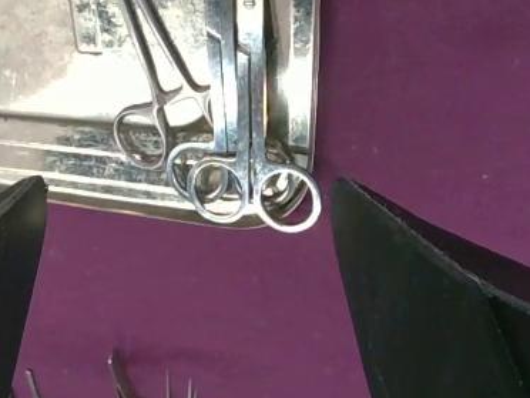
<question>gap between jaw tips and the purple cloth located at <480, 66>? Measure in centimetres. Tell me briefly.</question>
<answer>11.0 cm in a straight line.</answer>
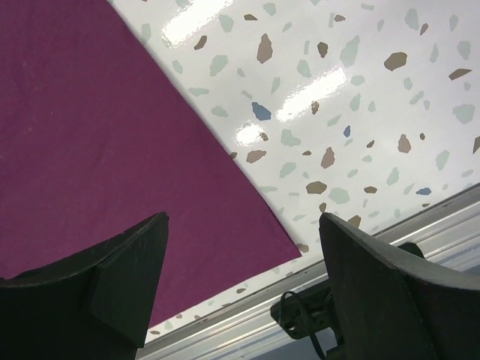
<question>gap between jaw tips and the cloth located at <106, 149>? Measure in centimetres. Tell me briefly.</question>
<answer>20.0 cm in a straight line.</answer>
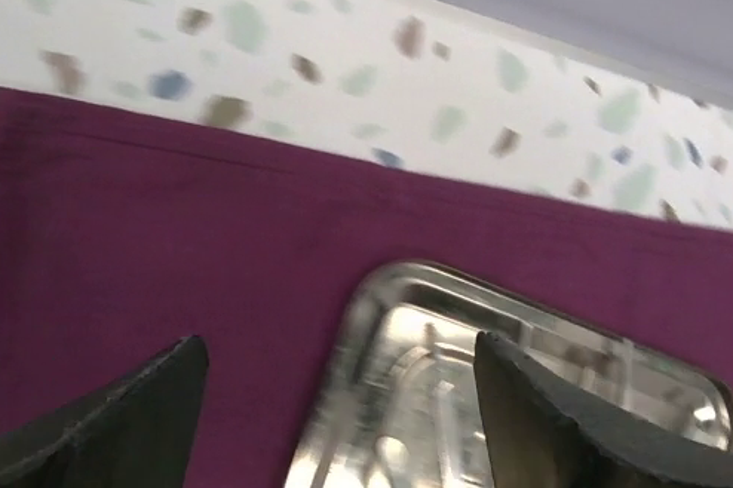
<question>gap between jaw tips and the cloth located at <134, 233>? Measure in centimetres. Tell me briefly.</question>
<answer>13.2 cm in a straight line.</answer>
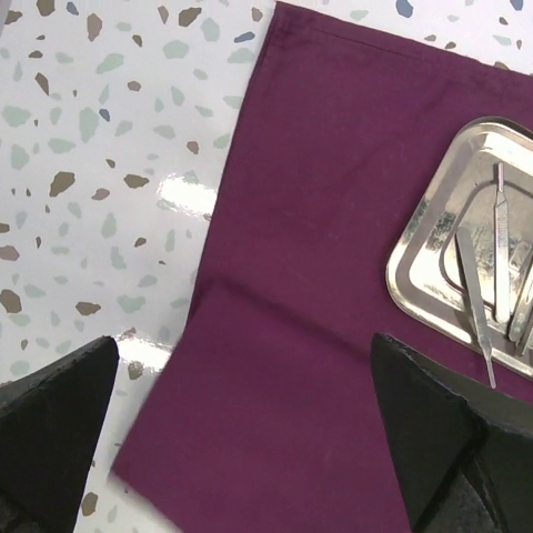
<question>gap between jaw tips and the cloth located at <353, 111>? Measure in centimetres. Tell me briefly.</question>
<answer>24.7 cm in a straight line.</answer>
